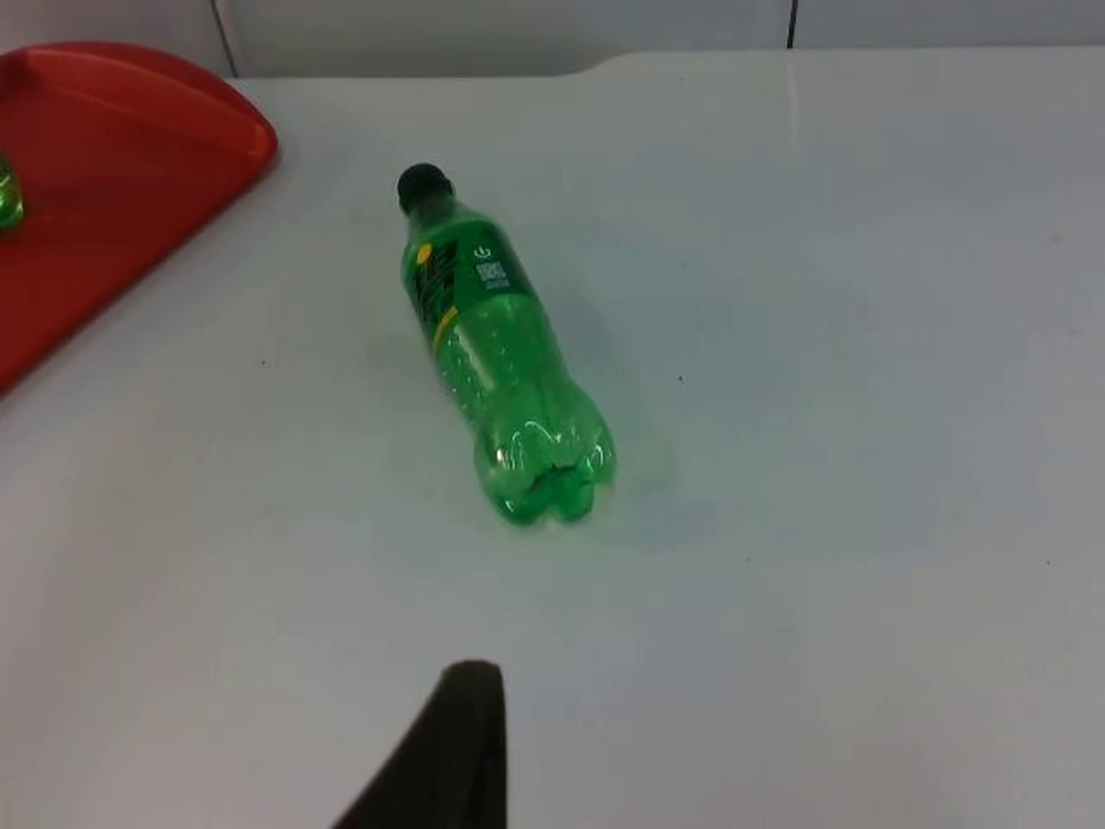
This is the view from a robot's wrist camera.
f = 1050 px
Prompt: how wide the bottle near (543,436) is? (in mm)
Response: 57 mm

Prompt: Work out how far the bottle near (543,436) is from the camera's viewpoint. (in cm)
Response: 44.9 cm

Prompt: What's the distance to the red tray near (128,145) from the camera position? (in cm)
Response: 67.9 cm

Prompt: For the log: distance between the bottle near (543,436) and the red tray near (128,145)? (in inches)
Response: 15.7 in

